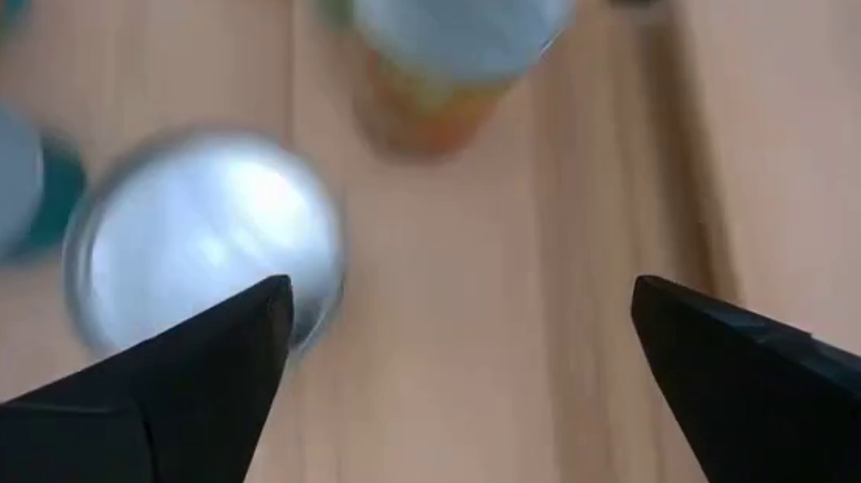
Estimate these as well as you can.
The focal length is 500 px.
Quick sanity check: is the orange-sided can at (x=449, y=19) closer than 4 centimeters to the end effector tips?
A. Yes
B. No
-> B. No
how much do we translate the arm in the plane normal to the approach direction to target the silver-topped can at (x=203, y=245)
A. right 6.4 centimeters, then up 0.4 centimeters
B. left 6.4 centimeters, then up 0.4 centimeters
-> B. left 6.4 centimeters, then up 0.4 centimeters
